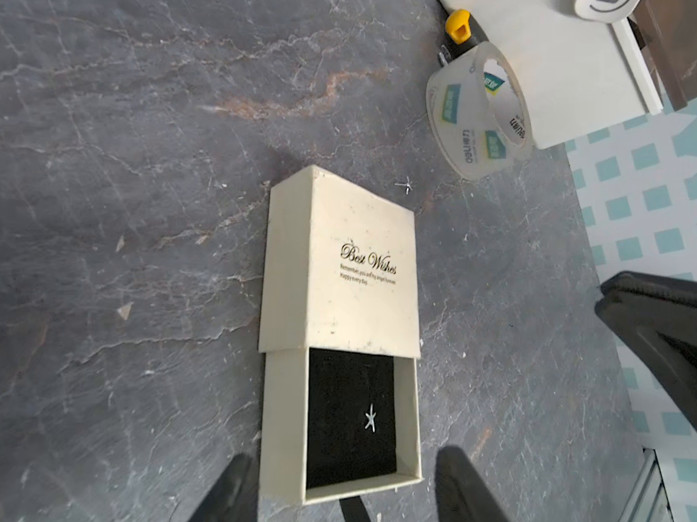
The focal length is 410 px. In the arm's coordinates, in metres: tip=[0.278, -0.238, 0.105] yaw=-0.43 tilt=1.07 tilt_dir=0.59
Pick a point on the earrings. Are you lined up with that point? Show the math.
Earrings: pixel (371, 418)
Going straight down, the gripper lands at: (176, 453)
Offset right in the picture: about 0.087 m
Offset up in the picture: about 0.011 m
Picture right, in the arm's axes = (cos(yaw), sin(yaw)) = (cos(-0.43), sin(-0.43)) = (0.909, -0.417)
Picture up, in the arm's axes = (-sin(yaw), cos(yaw)) = (0.417, 0.909)
Move = offset right * picture right + offset up * picture up = 0.087 * (0.909, -0.417) + 0.011 * (0.417, 0.909) = (0.084, -0.026) m
Goal = tip + move = (0.278, -0.238) + (0.084, -0.026) = (0.362, -0.264) m
Distance to move = sqrt(0.084^2 + (-0.026)^2) = 0.088 m
Lined up (within 0.02 m)? 0.088 >= 0.02, so no
